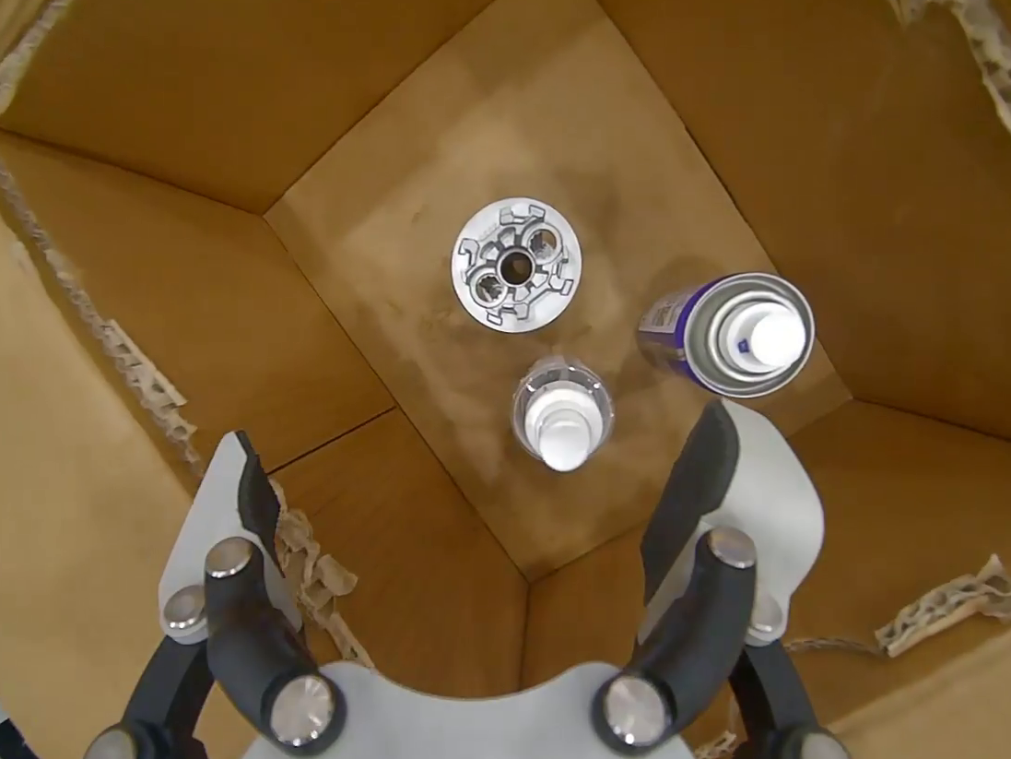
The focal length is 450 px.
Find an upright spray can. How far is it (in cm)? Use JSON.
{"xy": [749, 335], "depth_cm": 14.1}
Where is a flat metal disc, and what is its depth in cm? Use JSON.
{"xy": [515, 277], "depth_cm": 20.8}
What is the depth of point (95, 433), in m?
0.130
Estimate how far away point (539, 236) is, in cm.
20.3
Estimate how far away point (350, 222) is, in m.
0.264
